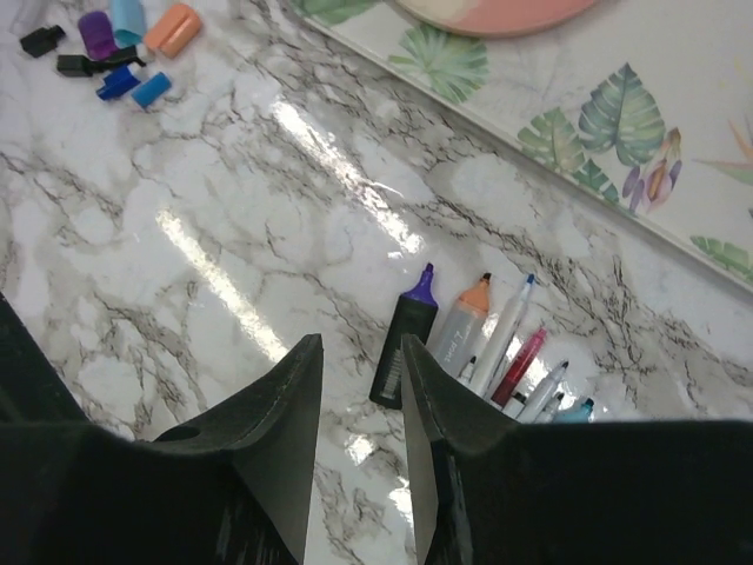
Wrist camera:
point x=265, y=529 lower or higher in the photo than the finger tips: lower
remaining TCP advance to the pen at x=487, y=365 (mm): 71
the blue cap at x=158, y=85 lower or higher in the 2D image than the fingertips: higher
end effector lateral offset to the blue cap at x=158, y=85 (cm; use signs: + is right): -16.4
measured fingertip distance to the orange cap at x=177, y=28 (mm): 333
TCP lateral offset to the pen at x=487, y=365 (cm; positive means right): 7.7
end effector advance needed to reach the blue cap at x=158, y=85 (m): 0.269
